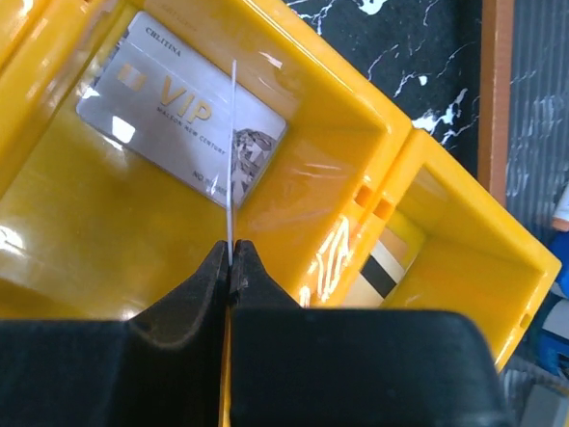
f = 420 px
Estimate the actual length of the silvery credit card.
8.6 cm
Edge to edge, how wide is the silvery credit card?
5.2 cm
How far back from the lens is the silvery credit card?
18.5 cm
